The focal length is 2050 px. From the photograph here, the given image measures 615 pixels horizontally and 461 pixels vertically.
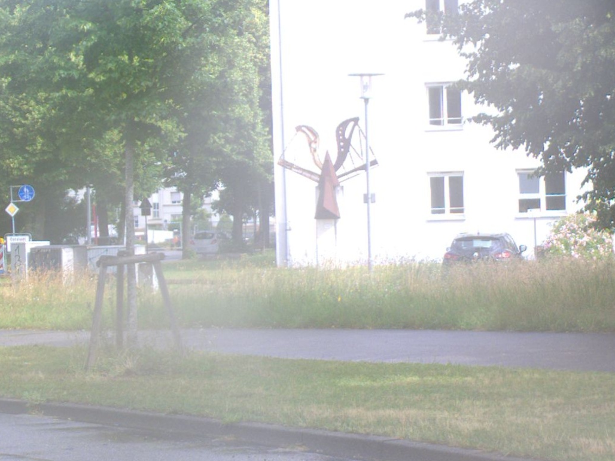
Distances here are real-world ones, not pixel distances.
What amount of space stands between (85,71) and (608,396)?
262 inches

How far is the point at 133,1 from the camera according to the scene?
2131cm

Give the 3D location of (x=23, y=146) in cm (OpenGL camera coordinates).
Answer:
(-1072, 313, -7701)

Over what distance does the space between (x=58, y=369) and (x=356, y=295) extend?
950 centimetres

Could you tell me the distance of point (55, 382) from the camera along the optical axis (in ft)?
64.3

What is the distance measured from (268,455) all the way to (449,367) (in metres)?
5.83

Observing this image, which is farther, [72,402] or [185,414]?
[72,402]

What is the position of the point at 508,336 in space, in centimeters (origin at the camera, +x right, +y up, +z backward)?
(241, -126, -2462)

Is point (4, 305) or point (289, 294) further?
point (4, 305)

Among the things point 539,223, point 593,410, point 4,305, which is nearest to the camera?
point 593,410

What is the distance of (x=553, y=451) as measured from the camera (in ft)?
42.3

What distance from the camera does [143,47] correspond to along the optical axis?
20.5m

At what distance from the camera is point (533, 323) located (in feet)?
84.6

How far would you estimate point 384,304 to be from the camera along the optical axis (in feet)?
91.5

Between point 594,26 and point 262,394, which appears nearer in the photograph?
point 262,394

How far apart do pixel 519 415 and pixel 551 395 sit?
68.7 inches

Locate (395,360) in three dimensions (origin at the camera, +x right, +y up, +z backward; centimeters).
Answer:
(92, -134, -2136)

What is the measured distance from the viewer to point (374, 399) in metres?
17.6

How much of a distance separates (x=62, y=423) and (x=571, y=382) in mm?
4611

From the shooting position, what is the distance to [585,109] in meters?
26.9

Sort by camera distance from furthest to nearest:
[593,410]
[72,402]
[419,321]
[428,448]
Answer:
[419,321]
[72,402]
[593,410]
[428,448]

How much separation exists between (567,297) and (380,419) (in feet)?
42.4

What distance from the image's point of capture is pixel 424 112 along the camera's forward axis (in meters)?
62.4
